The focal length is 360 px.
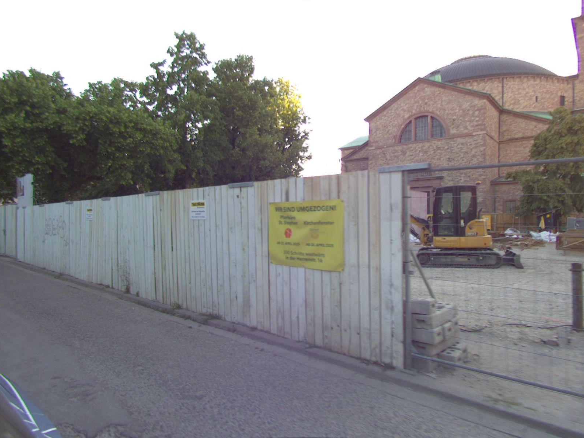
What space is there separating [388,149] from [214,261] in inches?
1897

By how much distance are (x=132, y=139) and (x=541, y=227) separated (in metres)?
29.9

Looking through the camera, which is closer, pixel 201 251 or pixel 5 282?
pixel 201 251

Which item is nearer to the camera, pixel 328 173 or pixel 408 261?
pixel 408 261

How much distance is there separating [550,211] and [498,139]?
54.2 ft

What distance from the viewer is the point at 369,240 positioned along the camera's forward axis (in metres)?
3.78

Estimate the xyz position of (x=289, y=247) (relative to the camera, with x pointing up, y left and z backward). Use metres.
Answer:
(-0.35, 0.03, -4.54)

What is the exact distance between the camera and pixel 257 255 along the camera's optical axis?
4.98 metres

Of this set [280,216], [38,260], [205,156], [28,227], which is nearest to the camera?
[280,216]

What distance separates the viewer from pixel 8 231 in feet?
51.8

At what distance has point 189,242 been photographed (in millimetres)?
6061

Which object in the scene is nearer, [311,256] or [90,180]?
[311,256]

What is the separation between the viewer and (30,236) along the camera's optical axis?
13078 mm

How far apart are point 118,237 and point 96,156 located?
14755 mm

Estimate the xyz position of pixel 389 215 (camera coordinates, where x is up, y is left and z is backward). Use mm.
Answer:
(38, -981, -3622)

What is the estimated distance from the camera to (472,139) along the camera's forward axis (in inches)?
1693

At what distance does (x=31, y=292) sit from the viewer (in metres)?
8.50

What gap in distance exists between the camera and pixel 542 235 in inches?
984

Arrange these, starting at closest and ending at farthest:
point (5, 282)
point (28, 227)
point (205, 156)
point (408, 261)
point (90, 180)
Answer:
1. point (408, 261)
2. point (5, 282)
3. point (28, 227)
4. point (90, 180)
5. point (205, 156)

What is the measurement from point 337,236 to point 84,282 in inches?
311

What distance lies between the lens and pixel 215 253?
5.63m

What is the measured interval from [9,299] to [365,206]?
7771 mm

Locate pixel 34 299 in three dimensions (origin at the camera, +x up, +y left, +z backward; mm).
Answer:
(-1605, 5264, -7709)
